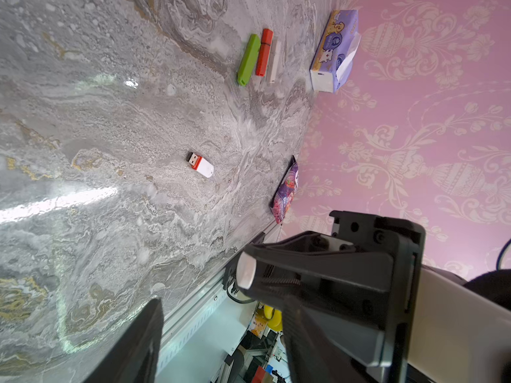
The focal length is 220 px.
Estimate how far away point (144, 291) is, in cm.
27.9
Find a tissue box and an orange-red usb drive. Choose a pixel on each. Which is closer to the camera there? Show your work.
Tissue box: pixel (336, 50), depth ≈ 48.3 cm
Orange-red usb drive: pixel (266, 39), depth ≈ 30.4 cm
Depths: 30.4 < 48.3
Closer: orange-red usb drive
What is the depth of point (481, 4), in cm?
49.5
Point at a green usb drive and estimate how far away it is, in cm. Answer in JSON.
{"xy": [248, 63], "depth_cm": 28.6}
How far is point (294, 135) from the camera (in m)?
0.593
